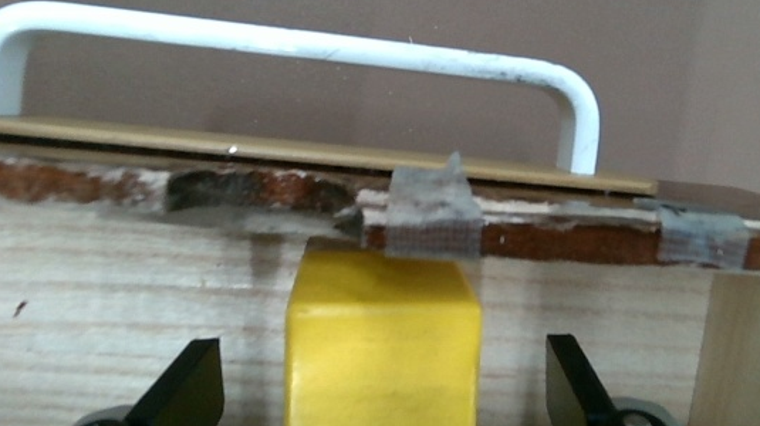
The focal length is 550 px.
**Which sits closer to the frame's right border: the handle at [2, 37] or the yellow block at [381, 331]?**
the yellow block

**In a left-right flipped copy of this picture, which side would the handle at [2, 37] be on relative to the yellow block at [381, 331], left or right?**
right

